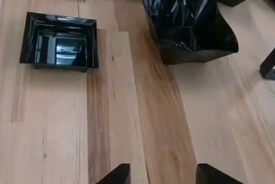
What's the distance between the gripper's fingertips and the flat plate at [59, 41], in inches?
~7.1 inches.

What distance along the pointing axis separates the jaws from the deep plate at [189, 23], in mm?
~218 millimeters.

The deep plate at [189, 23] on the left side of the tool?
No.

